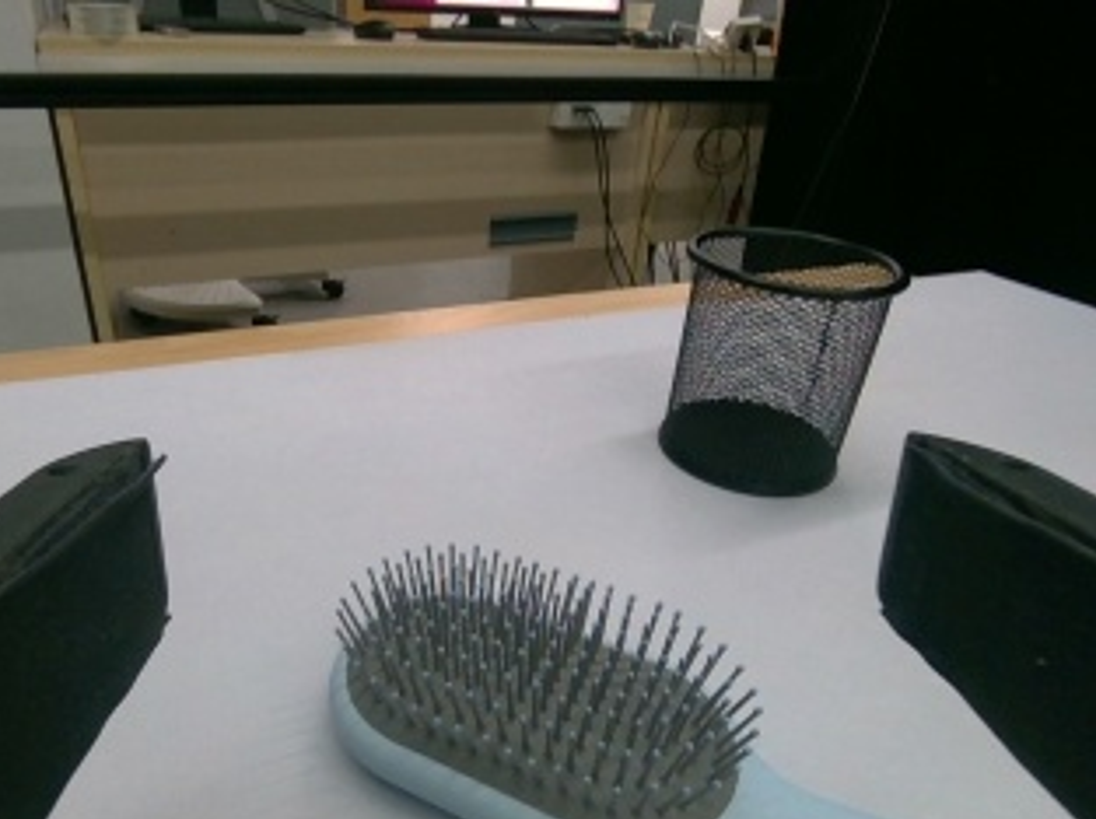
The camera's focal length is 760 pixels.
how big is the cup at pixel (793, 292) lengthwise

0.13 metres

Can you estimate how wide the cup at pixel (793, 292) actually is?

0.07 metres

